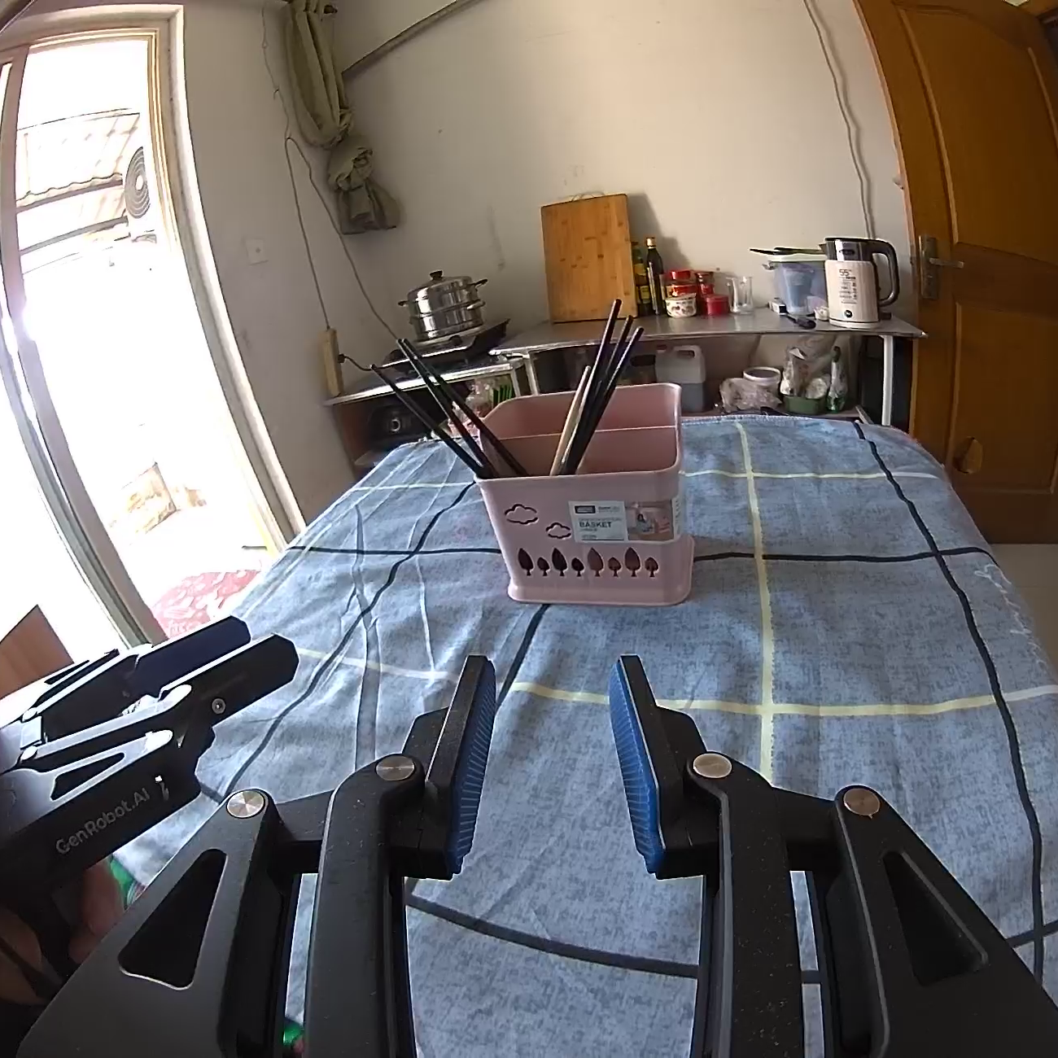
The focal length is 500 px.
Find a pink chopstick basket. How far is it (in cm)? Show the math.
Pixel: (599, 534)
Opposite edges: (487, 510), (681, 492)
Apparent size = sqrt((681 - 487)**2 + (510 - 492)**2) = 195 px
True size ~ 14.1 cm
Distance = focal length * true size / apparent size = 500 * 14.1 / 195 = 36.2 cm
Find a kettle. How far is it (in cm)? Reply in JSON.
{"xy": [852, 273], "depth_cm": 94.0}
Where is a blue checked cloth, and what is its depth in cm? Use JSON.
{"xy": [852, 637], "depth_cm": 28.9}
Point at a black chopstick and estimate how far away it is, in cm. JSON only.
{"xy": [481, 472], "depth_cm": 36.6}
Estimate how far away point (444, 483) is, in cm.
64.6
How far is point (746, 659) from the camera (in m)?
0.30
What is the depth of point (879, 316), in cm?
99.8
